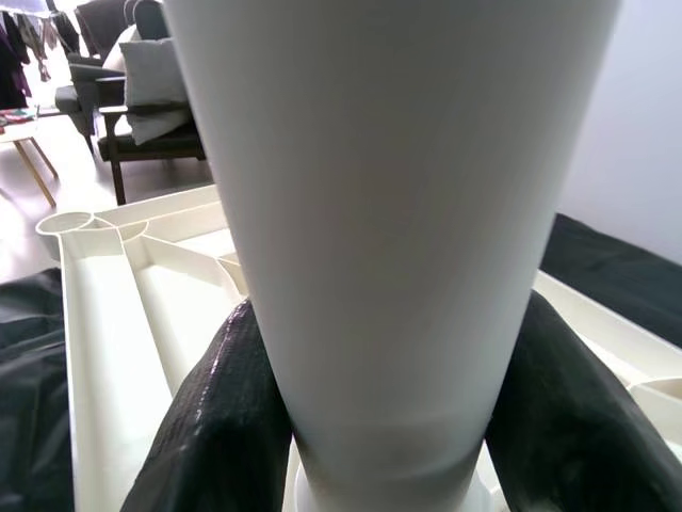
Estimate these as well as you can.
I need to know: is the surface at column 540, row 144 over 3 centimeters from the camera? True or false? True
